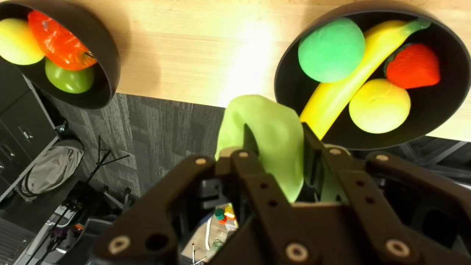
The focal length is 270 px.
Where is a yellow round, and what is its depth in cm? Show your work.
Position in the image: (380, 102)
Opposite edges: (355, 94), (404, 120)
Span in pixels = √((404 - 355)² + (120 - 94)²) = 55 px
Real span ≈ 5.8 cm
Distance = focal length · real span / span in pixels = 270 · 5.8 / 55 = 28.5 cm
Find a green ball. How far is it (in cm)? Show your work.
Position in the image: (331, 50)
Opposite edges: (319, 28), (346, 76)
Span in pixels = √((346 - 319)² + (76 - 28)²) = 55 px
Real span ≈ 5.4 cm
Distance = focal length · real span / span in pixels = 270 · 5.4 / 55 = 26.5 cm
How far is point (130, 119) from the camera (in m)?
1.782
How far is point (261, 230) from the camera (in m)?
0.074
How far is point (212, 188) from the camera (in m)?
0.118
